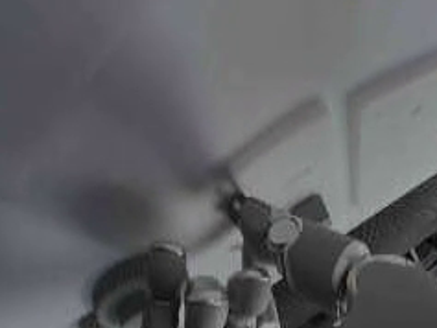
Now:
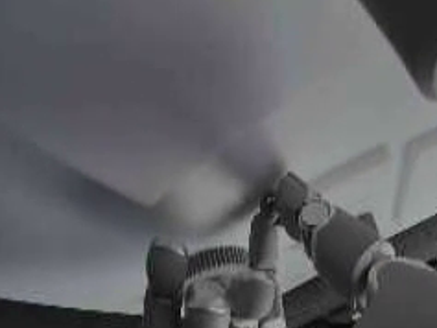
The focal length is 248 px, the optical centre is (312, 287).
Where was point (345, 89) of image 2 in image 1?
[245, 18]
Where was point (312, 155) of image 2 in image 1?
[224, 118]
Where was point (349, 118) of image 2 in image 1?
[260, 61]
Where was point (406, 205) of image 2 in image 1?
[362, 185]
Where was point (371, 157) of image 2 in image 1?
[303, 116]
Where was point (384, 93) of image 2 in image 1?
[300, 21]
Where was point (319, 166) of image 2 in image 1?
[238, 134]
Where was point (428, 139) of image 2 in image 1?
[373, 89]
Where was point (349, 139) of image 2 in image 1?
[268, 91]
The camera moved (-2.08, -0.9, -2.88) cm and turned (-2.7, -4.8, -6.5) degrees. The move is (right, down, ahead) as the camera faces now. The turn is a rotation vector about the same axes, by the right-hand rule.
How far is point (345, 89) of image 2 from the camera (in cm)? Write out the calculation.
Same point in image 1: (245, 18)
Lens distortion: too large to triangulate
Depth ≈ 8.4 cm
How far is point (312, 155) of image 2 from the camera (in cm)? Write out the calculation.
Same point in image 1: (224, 118)
Lens distortion: too large to triangulate
Depth ≈ 11.3 cm
